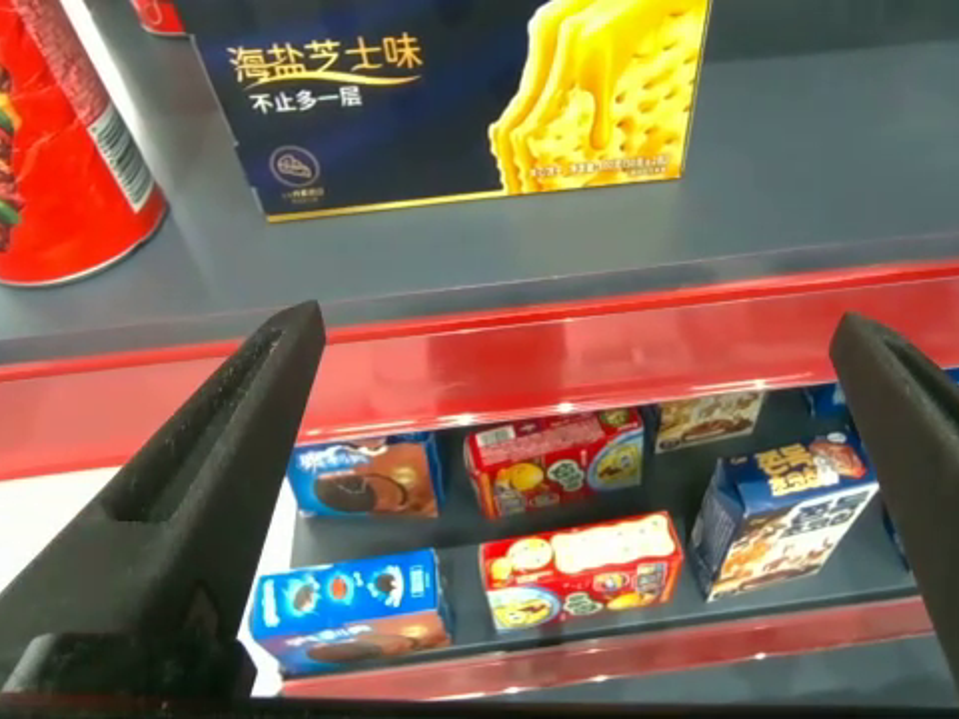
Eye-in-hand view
**Question:** how big is the chocolate box at (576, 572) lengthwise
**Answer:** 14.1 cm

**Question:** Which is closer: the can at (12, 146), the chocolate box at (576, 572)?
**Answer:** the can

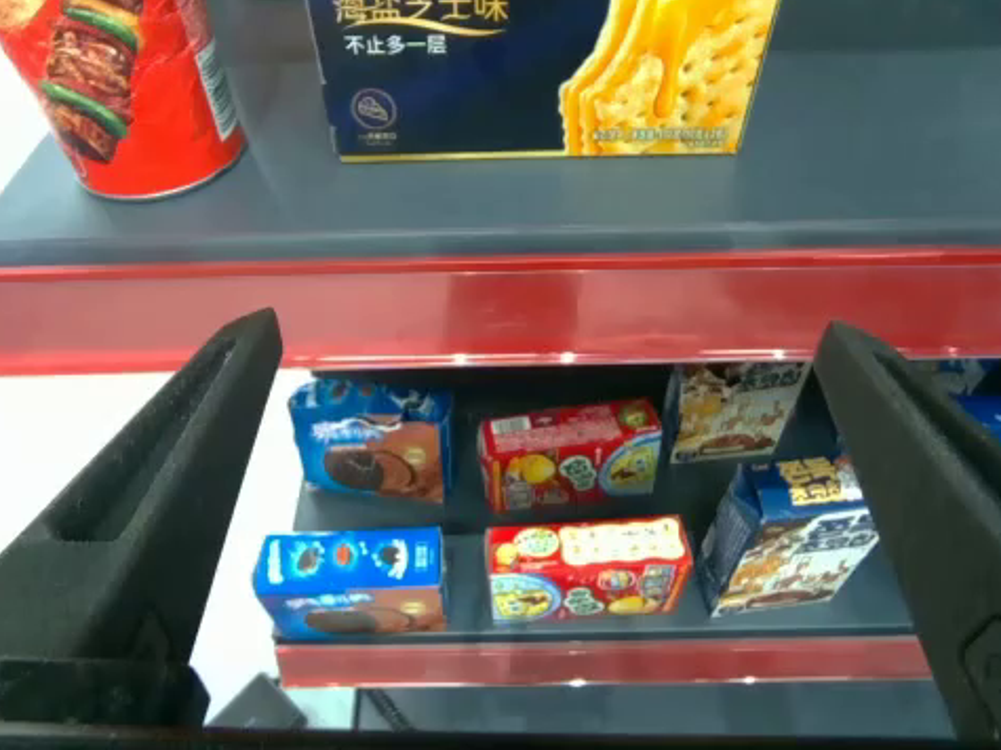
**Question:** Which is closer: the chocolate box at (603, 567), the can at (110, 51)?
**Answer:** the can

